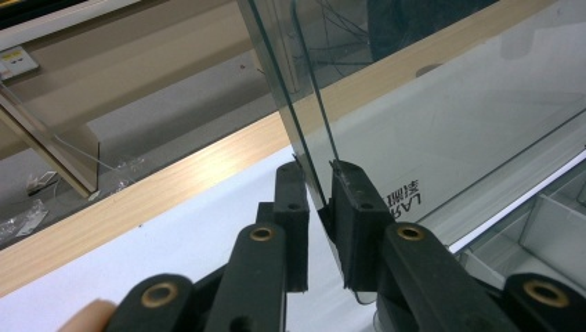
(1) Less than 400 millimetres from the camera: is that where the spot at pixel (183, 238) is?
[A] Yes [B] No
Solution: A
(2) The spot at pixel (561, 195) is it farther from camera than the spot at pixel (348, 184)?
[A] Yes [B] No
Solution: A
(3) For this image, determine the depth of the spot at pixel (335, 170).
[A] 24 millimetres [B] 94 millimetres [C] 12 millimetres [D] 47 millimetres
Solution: B
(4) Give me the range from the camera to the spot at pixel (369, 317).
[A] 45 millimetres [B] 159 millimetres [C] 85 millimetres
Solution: B
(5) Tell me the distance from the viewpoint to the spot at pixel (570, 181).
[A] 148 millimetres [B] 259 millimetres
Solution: A
